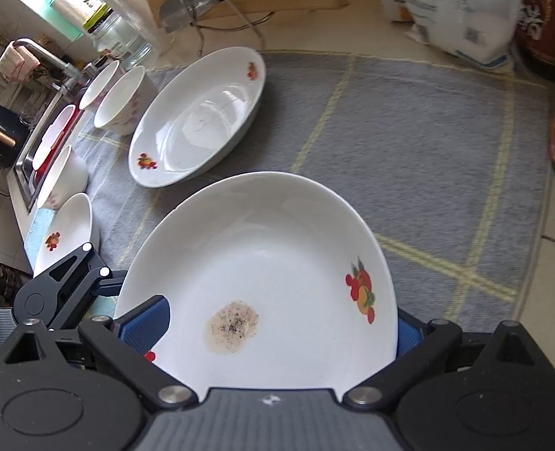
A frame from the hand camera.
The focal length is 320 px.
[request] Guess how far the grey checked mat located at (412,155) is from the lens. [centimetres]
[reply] around 20.3 centimetres
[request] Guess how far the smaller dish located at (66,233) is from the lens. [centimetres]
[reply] around 39.9 centimetres
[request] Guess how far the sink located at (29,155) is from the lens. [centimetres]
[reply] around 95.6 centimetres
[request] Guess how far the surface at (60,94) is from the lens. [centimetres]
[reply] around 99.5 centimetres
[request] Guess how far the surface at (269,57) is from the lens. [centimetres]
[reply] around 32.7 centimetres
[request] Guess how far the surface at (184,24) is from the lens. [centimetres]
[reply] around 38.3 centimetres
